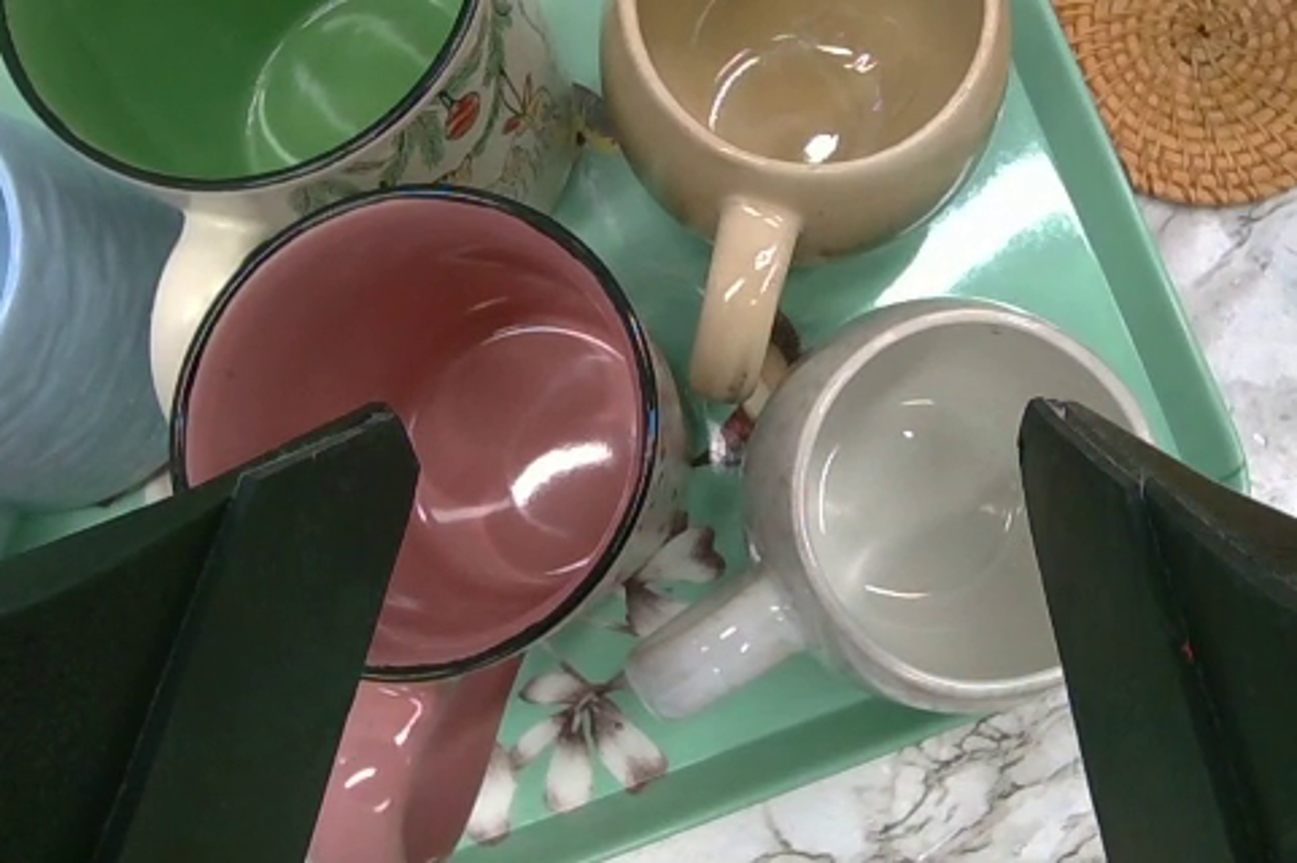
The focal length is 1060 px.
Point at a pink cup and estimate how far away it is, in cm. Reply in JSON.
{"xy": [446, 306], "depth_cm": 26.3}
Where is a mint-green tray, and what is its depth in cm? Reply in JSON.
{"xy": [1044, 233], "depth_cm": 31.4}
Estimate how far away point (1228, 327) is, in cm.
31.3
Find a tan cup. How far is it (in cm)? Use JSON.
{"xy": [804, 44], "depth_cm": 30.8}
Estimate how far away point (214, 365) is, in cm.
19.0
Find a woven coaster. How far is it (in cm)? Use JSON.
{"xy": [1220, 25], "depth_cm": 32.7}
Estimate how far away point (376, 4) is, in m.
0.309
